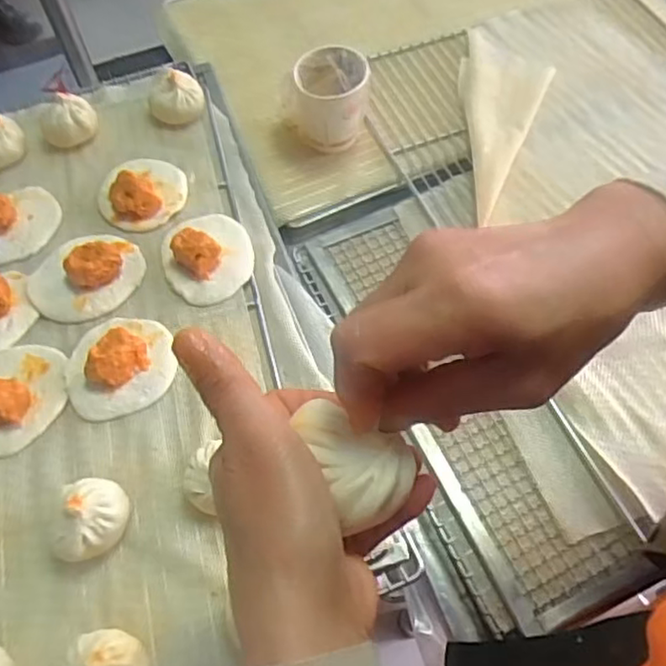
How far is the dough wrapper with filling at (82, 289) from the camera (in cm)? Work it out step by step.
Edge pixels: (26, 279), (143, 278)
True size ≈ 10.3 cm
Size in the image = √((143 - 26)² + (279 - 278)²) = 117 px
Focal length ≈ 660 px
Depth = focal length · true size / size in the image = 660 · 10.3 / 117 = 58.1 cm
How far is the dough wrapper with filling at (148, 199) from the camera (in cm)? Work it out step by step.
Edge pixels: (98, 195), (188, 195)
True size ≈ 8.6 cm
Size in the image = 188 - 98 = 90 px
Depth = focal length · true size / size in the image = 660 · 8.6 / 90 = 63.1 cm
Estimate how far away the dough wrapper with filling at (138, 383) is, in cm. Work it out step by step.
Edge pixels: (66, 369), (178, 369)
True size ≈ 9.1 cm
Size in the image = 178 - 66 = 112 px
Depth = focal length · true size / size in the image = 660 · 9.1 / 112 = 53.6 cm
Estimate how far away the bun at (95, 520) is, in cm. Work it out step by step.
Edge pixels: (89, 477), (89, 559)
True size ≈ 5.8 cm
Size in the image = 559 - 477 = 82 px
Depth = focal length · true size / size in the image = 660 · 5.8 / 82 = 46.7 cm
